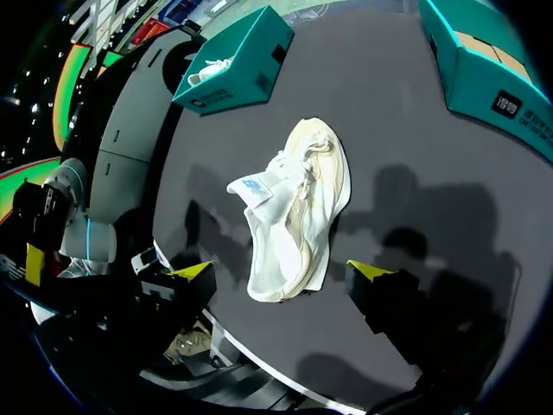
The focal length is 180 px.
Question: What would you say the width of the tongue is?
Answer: Looks like 5.5 cm.

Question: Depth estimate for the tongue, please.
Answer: That's 18.9 cm.

